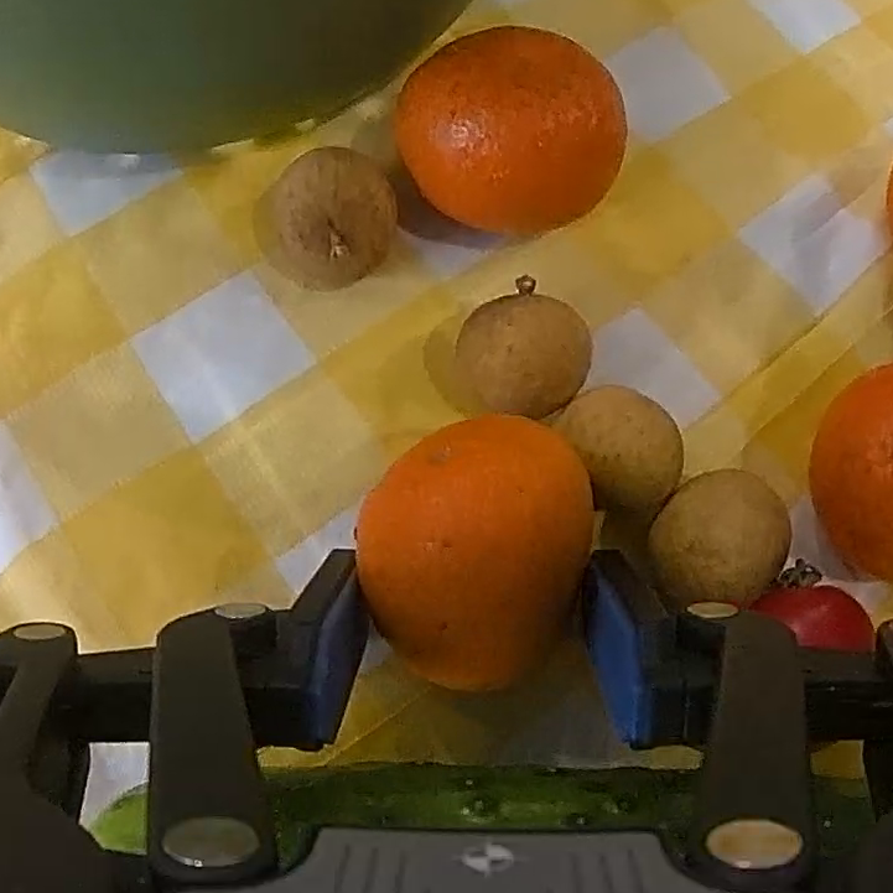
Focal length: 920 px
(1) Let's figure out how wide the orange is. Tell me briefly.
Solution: Around 3.5 centimeters across.
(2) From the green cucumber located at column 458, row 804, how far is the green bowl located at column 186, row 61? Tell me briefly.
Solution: Roughly 13.2 centimeters.
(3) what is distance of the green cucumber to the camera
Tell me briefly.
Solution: Maybe 12.3 centimeters.
